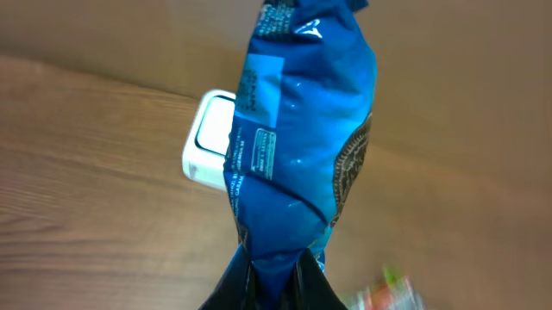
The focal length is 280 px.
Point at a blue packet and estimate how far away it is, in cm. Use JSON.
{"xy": [296, 151], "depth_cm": 7.6}
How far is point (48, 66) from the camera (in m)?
0.490
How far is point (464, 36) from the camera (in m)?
0.330
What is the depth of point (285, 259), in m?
0.078
